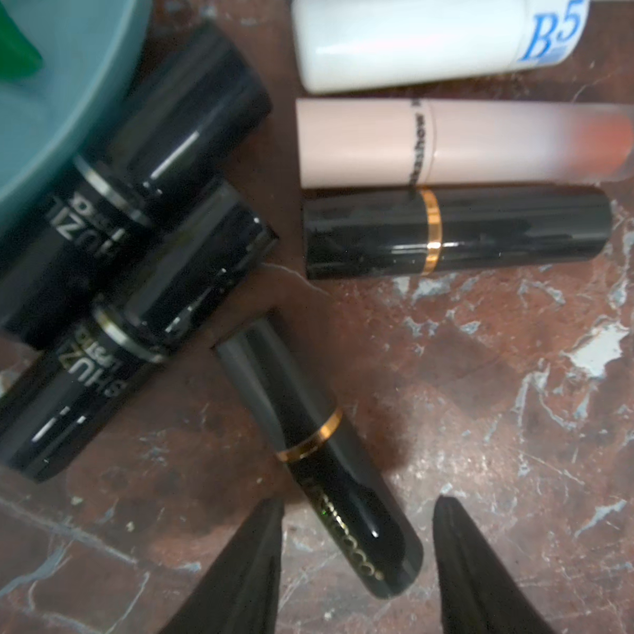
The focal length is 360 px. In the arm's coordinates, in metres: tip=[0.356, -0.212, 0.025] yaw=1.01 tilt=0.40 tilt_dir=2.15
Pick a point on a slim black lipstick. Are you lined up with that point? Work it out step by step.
Slim black lipstick: at (317, 450)
Where the gripper would land: (357, 516)
Gap right in the picture ≈ -0.010 m
Gap up in the picture ≈ 0.021 m
Picture right, in the arm's axes = (cos(yaw), sin(yaw)) = (cos(1.01), sin(1.01)) = (0.532, 0.847)
Picture up, in the arm's axes = (-sin(yaw), cos(yaw)) = (-0.847, 0.532)
Move = gap right × picture right + gap up × picture up = -0.010 × (0.532, 0.847) + 0.021 × (-0.847, 0.532) = (-0.023, 0.003) m
New position = tip + move = (0.356, -0.212) + (-0.023, 0.003) = (0.333, -0.209) m
Length of the move = √((-0.023)² + 0.003²) = 0.023 m
Lined up (within 0.02 m)? 0.023 ≥ 0.02, so no
